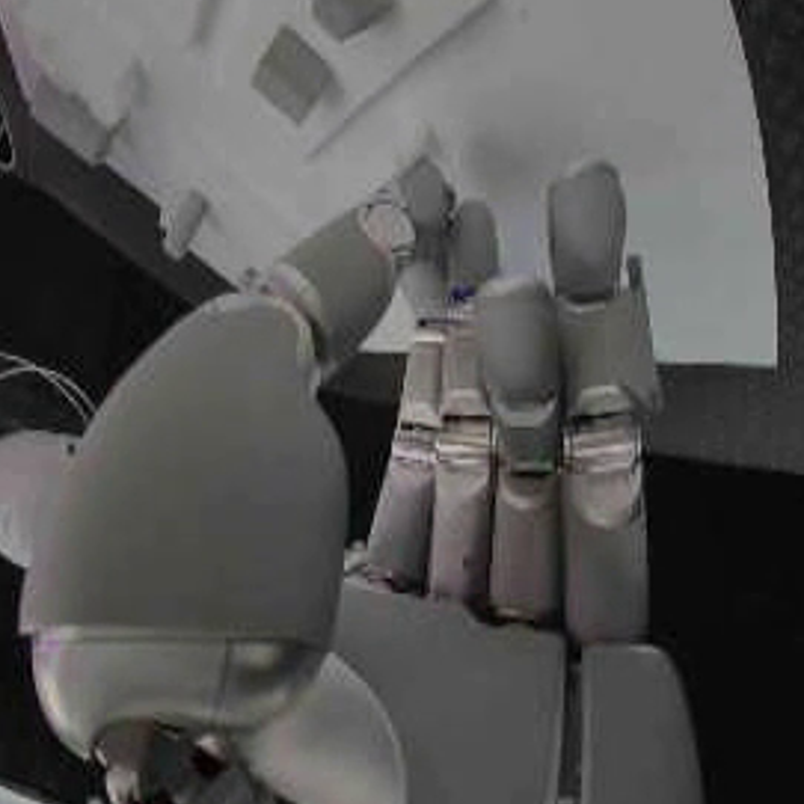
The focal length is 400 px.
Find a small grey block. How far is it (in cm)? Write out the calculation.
Position in the image: (292, 72)
Edges: (264, 51), (320, 96)
Size in pixels = √((320 − 264)² + (96 − 51)²) = 72 px
Real size ≈ 2.1 cm
Distance = focal length × real size ÷ size in pixels = 400 × 2.1 ÷ 72 = 11.7 cm
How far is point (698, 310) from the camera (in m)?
0.128
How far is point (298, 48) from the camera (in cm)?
11.5
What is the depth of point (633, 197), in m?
0.111
